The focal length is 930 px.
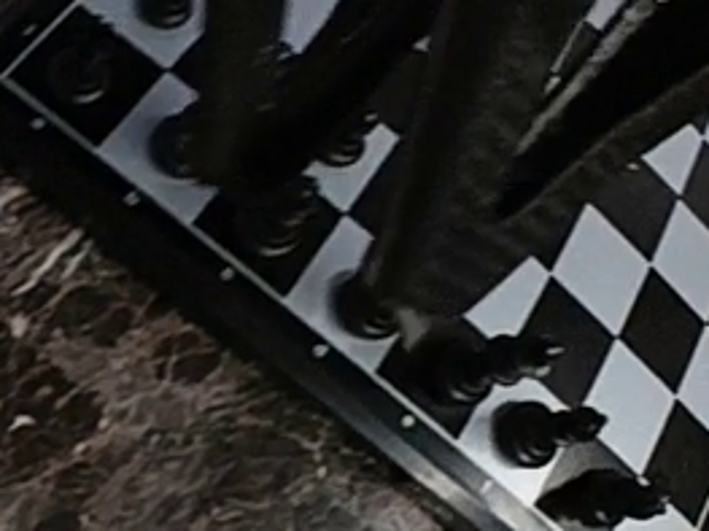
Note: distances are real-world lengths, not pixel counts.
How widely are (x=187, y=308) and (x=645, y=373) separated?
149 mm

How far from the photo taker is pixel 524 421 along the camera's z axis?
0.851 ft

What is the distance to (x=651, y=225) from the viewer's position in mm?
309

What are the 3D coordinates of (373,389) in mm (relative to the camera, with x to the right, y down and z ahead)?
(5, 33, 248)

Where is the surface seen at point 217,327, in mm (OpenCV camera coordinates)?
(-37, 17, 249)

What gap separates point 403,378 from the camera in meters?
0.253

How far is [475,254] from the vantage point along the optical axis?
0.369ft

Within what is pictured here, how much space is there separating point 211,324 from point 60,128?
67mm

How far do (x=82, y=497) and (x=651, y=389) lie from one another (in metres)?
0.181

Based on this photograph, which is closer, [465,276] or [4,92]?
[465,276]

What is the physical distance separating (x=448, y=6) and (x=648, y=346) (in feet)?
0.730

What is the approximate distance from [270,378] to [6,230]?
8.3 centimetres

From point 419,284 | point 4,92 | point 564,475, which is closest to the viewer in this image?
point 419,284

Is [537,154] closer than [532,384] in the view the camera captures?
Yes

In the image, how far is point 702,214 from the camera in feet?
1.056

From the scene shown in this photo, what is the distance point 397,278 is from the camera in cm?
10.8

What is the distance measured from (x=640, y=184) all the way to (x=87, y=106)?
186 mm

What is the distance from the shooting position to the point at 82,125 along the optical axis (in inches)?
9.14

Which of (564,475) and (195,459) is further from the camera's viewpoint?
(564,475)

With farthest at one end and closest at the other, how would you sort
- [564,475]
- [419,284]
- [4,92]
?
[564,475] → [4,92] → [419,284]

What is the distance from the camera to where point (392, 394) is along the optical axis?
25.1 cm

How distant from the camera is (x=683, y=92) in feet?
0.380

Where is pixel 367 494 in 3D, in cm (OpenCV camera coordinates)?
(0.5, 6.5, 25.9)
